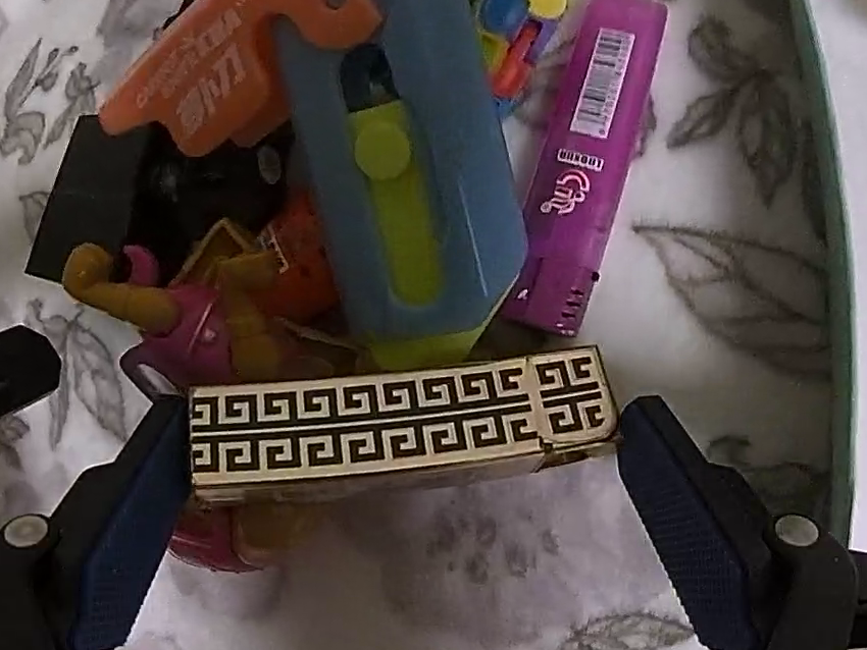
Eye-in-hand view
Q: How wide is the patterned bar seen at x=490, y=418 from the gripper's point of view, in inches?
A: A grasp on the patterned bar seen at x=490, y=418 requires a jaw opening of about 0.8 inches.
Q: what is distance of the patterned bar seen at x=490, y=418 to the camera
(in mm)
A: Along the camera's viewing axis, the patterned bar seen at x=490, y=418 is 107 millimetres out.
